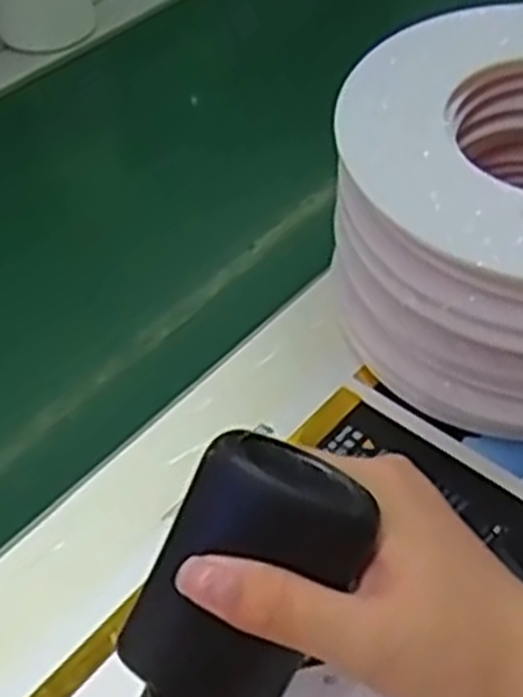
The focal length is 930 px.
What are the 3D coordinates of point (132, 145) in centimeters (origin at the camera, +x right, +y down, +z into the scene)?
(-11.5, -18.4, 85.1)

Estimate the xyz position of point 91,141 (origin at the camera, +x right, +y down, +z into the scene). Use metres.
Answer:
(-0.145, -0.179, 0.818)

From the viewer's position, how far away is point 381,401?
472mm

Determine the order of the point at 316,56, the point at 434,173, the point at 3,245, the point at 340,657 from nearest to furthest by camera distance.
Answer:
the point at 340,657 → the point at 434,173 → the point at 3,245 → the point at 316,56

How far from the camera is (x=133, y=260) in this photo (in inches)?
34.81

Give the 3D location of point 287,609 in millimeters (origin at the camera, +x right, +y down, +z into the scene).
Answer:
(8, 74, 268)

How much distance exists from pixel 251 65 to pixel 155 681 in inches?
27.11

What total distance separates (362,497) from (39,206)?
0.593m

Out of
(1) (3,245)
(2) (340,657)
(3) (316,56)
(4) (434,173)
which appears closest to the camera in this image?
(2) (340,657)

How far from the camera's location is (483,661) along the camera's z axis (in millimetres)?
278

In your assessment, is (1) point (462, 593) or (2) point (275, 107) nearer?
(1) point (462, 593)

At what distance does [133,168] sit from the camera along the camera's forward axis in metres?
0.864

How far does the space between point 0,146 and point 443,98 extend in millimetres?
459

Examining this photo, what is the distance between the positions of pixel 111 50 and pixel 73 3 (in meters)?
0.059

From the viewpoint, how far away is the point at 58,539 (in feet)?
1.432

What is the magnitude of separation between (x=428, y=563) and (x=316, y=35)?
71.5cm

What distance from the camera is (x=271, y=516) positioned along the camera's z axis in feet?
0.898

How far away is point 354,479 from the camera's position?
0.936 ft

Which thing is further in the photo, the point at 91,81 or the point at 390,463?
the point at 91,81

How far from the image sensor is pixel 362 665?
272 millimetres

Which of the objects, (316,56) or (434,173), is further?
(316,56)

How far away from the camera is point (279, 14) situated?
86.7cm

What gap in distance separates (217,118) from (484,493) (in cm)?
56.3
